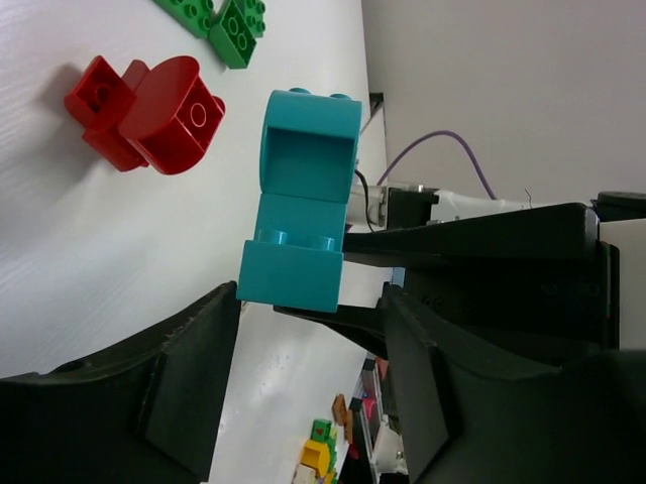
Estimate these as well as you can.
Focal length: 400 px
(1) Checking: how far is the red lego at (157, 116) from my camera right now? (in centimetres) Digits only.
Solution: 20.7
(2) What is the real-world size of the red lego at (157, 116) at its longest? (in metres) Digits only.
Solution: 0.086
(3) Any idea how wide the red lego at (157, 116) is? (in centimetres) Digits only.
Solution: 6.1
